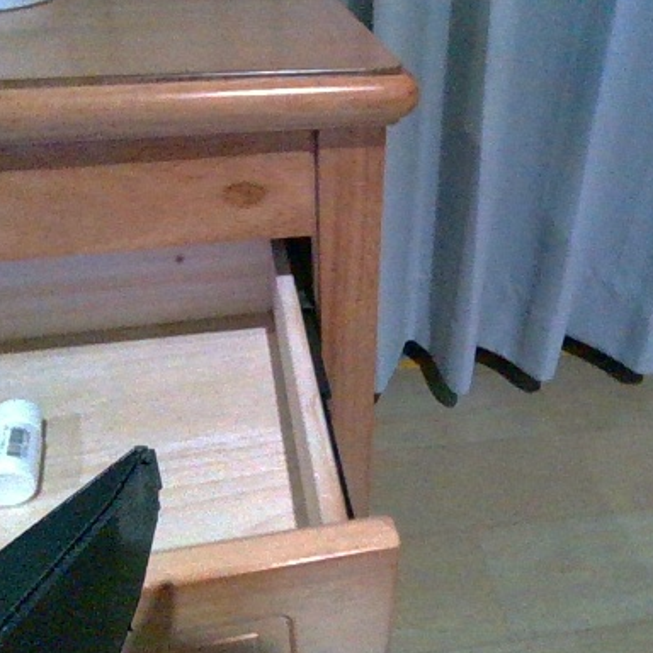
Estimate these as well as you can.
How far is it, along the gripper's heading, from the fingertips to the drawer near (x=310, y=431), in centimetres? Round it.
17

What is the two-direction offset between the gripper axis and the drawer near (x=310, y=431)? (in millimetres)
38 to the left, 130 down

